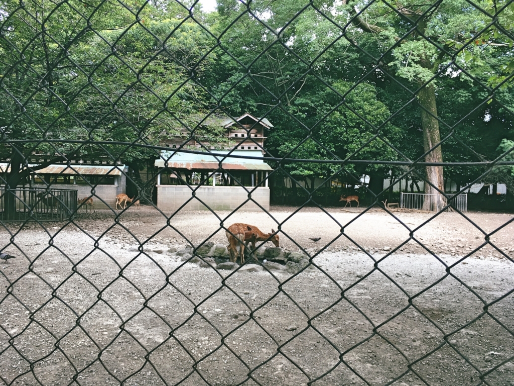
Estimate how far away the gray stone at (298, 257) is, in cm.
531.6
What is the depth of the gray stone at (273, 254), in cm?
549.6
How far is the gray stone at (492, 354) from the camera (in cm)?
250.6
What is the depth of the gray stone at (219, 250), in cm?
555.9
